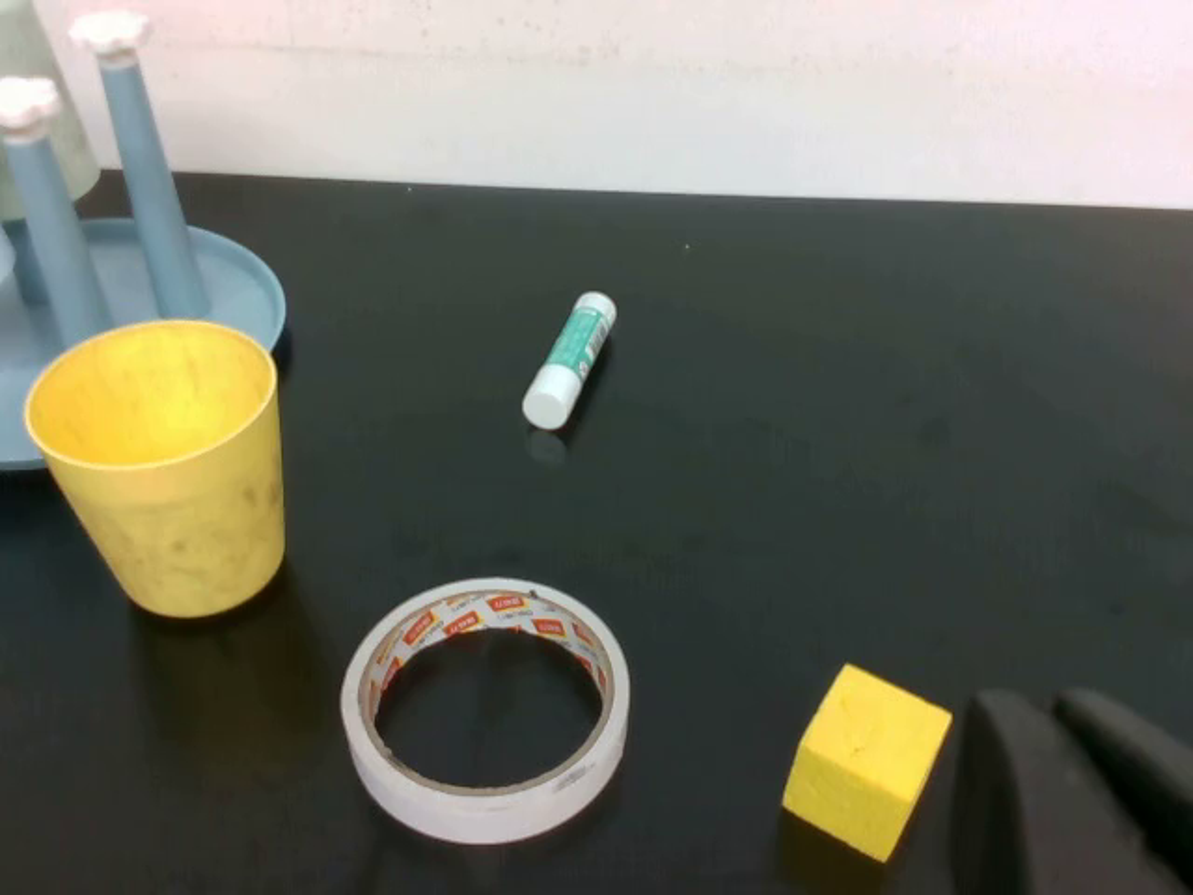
Q: Measure the width of the yellow cup at pixel [155, 427] from the image.
A: 7.3 cm.
Q: What's the span of the small yellow block at pixel [871, 741] along its longest direction?
A: 5.0 cm.
Q: The yellow cup at pixel [155, 427] and the small yellow block at pixel [871, 741]: distance?
A: 27.4 cm.
Q: Which is at less depth: the yellow cup at pixel [155, 427] or the small yellow block at pixel [871, 741]?
A: The small yellow block.
